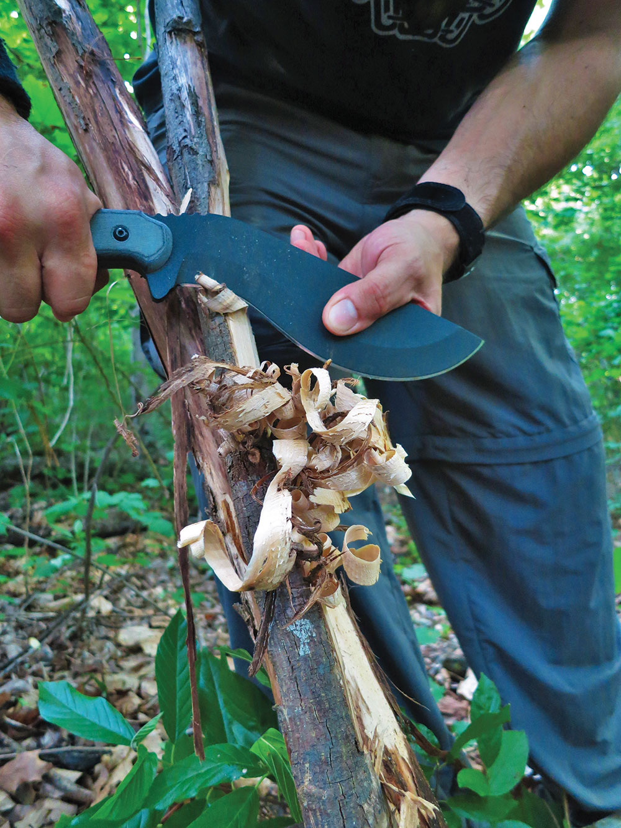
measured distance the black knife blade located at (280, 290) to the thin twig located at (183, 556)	0.174 m
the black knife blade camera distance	0.377 m
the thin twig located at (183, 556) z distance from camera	0.352 m
